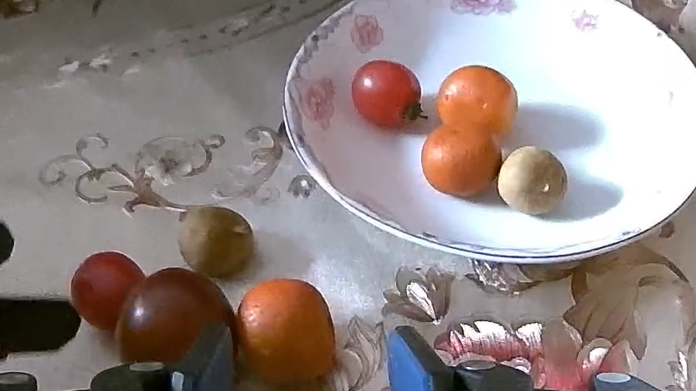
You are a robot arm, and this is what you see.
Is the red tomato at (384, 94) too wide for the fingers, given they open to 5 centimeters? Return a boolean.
False

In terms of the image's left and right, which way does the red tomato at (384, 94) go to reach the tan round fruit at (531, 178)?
Right.

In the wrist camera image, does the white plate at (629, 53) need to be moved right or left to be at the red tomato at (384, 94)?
Left.

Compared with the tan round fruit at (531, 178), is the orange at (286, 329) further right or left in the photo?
Left.

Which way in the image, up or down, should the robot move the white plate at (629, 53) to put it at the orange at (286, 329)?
Down.

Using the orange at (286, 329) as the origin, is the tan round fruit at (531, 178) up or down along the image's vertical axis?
Up.

